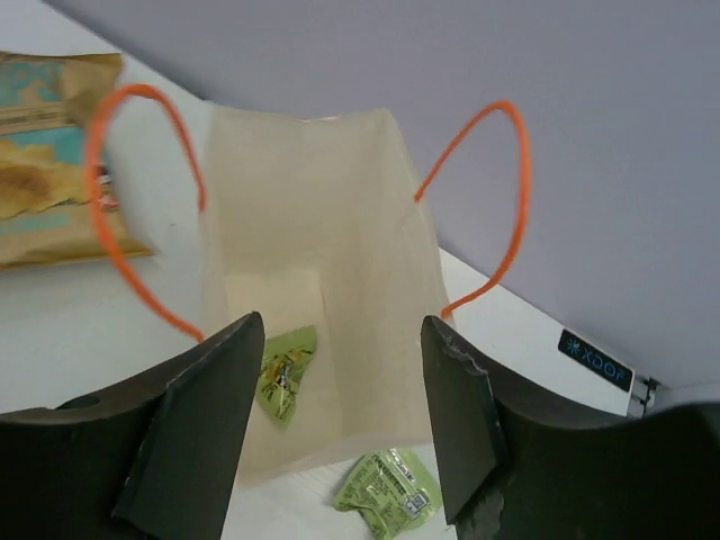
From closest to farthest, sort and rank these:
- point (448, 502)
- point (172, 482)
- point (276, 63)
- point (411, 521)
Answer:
point (172, 482) → point (448, 502) → point (411, 521) → point (276, 63)

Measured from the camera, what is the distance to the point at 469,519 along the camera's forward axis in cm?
8.6

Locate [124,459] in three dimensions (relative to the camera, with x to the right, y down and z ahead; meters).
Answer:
(-0.033, 0.026, 0.062)

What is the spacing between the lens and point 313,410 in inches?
18.14

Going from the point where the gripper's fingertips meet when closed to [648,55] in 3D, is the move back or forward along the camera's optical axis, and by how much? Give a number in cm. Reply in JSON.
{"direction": "forward", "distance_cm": 15.0}

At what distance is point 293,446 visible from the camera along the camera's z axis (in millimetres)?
442

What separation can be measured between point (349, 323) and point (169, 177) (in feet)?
0.912

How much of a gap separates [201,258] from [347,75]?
0.817 feet

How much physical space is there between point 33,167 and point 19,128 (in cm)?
3.9

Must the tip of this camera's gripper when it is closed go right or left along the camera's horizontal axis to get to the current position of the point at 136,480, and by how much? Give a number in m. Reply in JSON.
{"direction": "left", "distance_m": 0.027}

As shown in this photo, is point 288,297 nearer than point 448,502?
No

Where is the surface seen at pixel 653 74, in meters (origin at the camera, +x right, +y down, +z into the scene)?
(0.206, -0.142, 0.307)

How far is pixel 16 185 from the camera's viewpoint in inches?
15.85

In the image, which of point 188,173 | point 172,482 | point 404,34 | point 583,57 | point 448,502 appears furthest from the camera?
point 188,173

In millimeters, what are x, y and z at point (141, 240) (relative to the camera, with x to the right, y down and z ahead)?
(-244, -40, 487)

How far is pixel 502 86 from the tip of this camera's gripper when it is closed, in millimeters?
307

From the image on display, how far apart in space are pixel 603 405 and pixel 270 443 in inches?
16.13

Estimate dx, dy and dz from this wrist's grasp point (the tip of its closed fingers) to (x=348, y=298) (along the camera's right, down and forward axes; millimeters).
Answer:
(-7, 7, 328)

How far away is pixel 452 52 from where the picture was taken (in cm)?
36.5

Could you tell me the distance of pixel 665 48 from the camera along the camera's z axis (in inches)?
11.48

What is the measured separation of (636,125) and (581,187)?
3.04 inches

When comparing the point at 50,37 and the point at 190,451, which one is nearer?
the point at 190,451

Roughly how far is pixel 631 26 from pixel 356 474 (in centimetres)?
43.6

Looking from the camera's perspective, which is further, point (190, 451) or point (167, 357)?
point (167, 357)

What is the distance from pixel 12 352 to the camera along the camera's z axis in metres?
0.416

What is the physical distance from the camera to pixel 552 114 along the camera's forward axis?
0.365 m

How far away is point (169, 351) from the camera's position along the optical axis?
450mm
